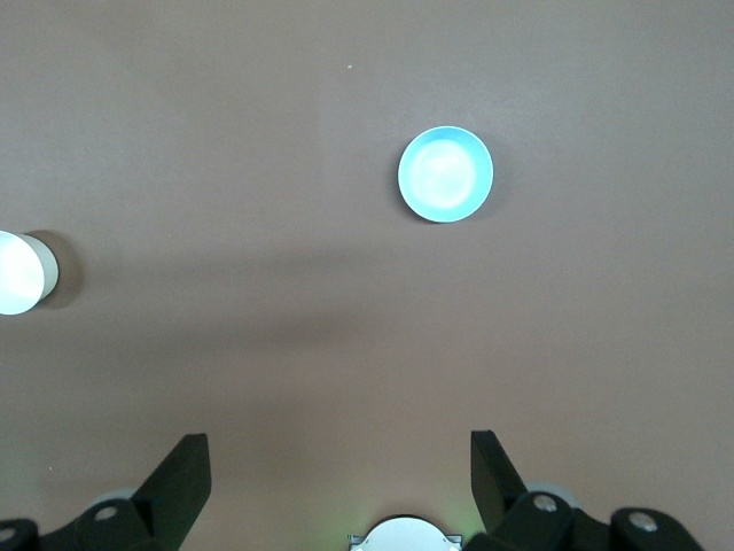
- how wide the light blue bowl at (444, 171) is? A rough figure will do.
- My estimate is 5 inches.
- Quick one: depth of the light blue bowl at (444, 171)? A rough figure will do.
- It's roughly 24 inches from the lens.
